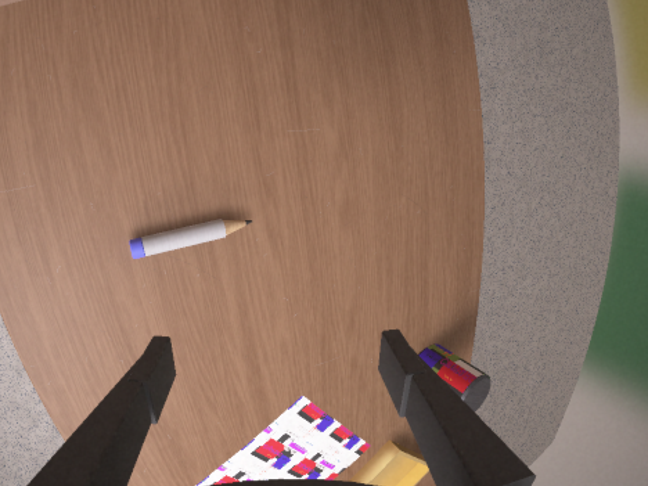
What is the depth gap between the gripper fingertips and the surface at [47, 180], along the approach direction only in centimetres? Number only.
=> 16.1
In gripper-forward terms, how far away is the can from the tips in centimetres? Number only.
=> 26.5
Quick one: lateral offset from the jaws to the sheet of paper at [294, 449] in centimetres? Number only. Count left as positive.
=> -3.1
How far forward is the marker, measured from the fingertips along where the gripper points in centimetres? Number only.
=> 19.1
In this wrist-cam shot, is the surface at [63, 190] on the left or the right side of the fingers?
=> left
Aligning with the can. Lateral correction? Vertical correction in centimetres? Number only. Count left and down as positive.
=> (-25.5, 21.2)
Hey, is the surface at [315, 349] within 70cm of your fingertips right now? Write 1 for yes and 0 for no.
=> 1
